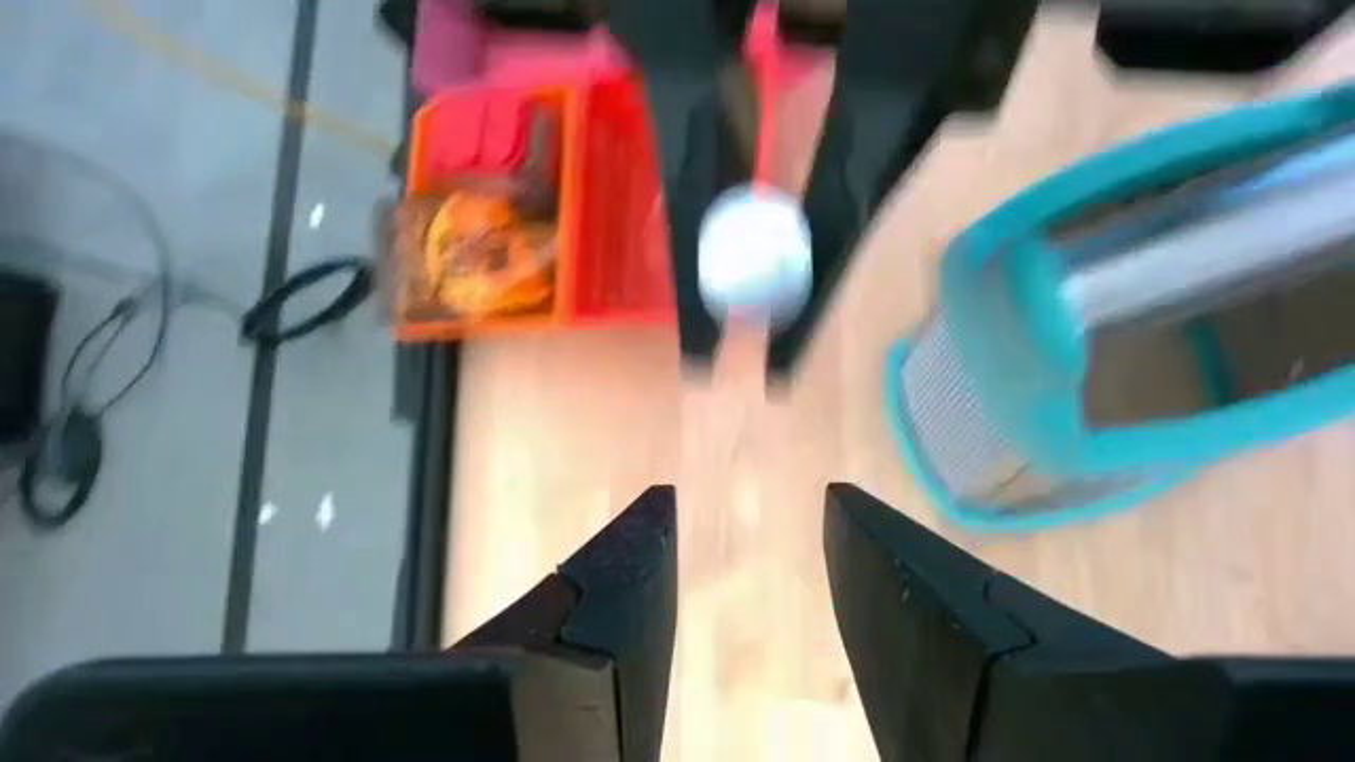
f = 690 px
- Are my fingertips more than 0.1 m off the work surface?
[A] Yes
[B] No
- A
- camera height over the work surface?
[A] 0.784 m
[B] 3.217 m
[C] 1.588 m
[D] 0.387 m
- D
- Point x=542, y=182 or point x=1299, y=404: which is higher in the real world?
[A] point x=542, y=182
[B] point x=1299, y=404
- B
